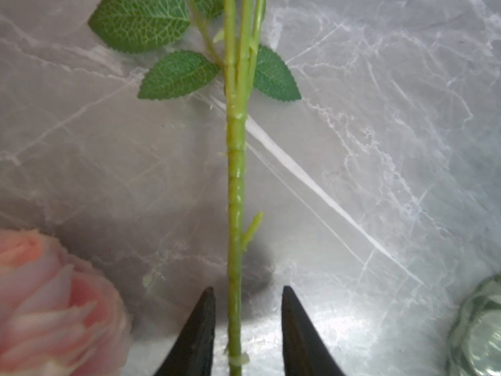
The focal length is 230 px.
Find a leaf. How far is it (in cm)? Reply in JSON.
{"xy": [184, 71], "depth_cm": 9.1}
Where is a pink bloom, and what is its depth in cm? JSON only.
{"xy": [31, 315], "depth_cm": 6.1}
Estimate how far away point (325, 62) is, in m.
0.109
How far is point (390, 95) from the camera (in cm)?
11.4
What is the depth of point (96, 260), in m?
0.095
